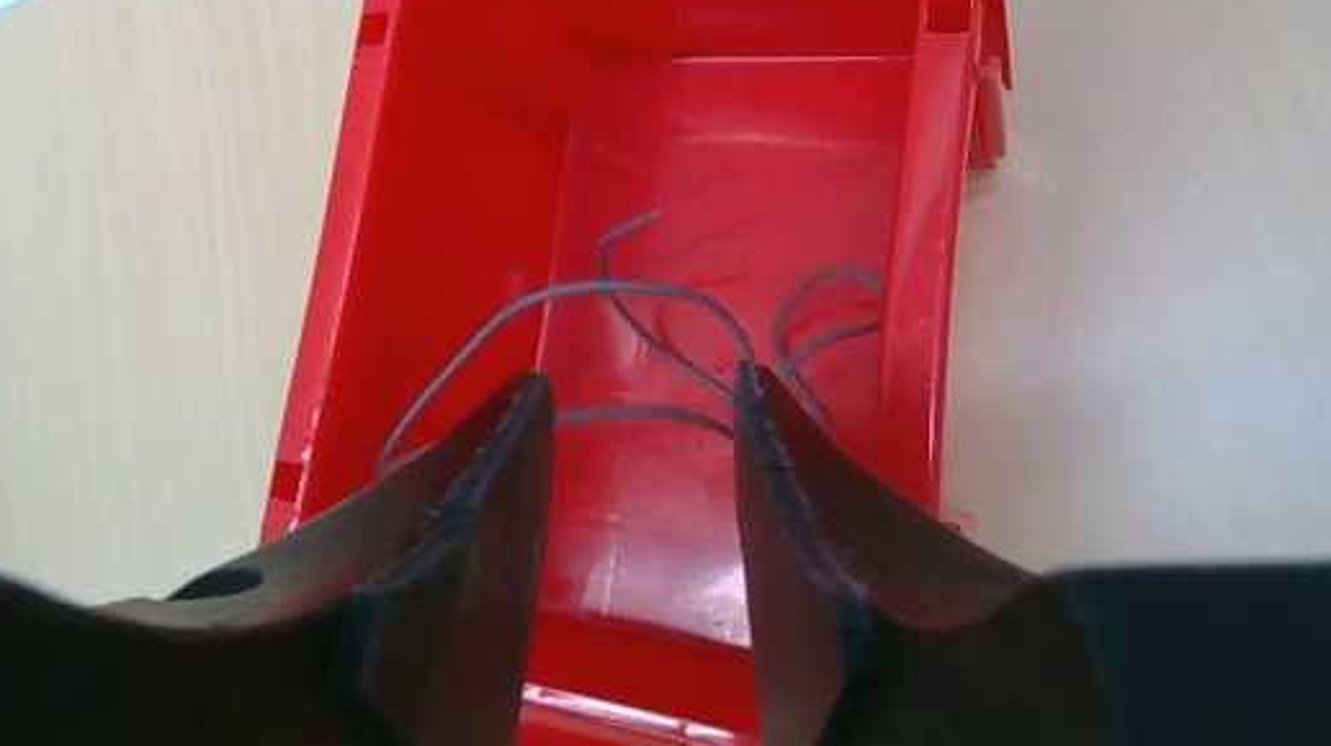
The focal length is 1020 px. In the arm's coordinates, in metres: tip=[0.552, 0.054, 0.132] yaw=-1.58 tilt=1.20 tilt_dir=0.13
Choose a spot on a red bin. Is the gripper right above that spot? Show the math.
Red bin: at (454, 129)
Where the gripper would land: (794, 457)
Offset right in the image ≈ -0.058 m
Offset up in the image ≈ 0.066 m
Image right, in the arm's axes = (cos(yaw), sin(yaw)) = (cos(-1.58), sin(-1.58)) = (-0.009, -1.000)
Image up, in the arm's axes = (-sin(yaw), cos(yaw)) = (1.000, -0.009)
Move = offset right × image right + offset up × image up = -0.058 × (-0.009, -1.000) + 0.066 × (1.000, -0.009) = (0.067, 0.057) m
Target = tip + move = (0.552, 0.054) + (0.067, 0.057) = (0.619, 0.111) m
Length of the move = √(0.067² + 0.057²) = 0.088 m
Lined up (within 0.02 m)? 0.088 ≥ 0.02, so no
